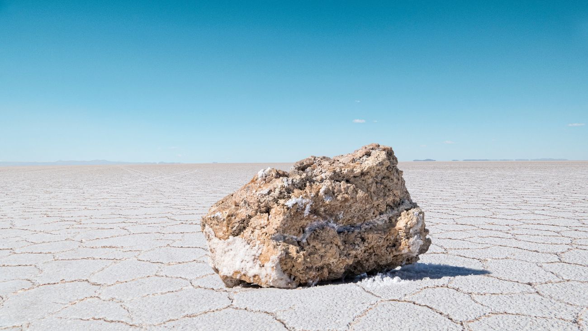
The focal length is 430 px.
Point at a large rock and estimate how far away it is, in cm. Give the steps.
Location: (316, 221)
Endpoints: (209, 242), (415, 203)
Apparent size = √((415 - 209)² + (242 - 203)²) = 210 px
Physical size ≈ 120.0 cm
Distance = focal length × physical size / apparent size = 430 × 120.0 / 210 = 245.7 cm
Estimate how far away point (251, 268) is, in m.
2.395
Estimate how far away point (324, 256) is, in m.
2.388
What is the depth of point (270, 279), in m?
2.364
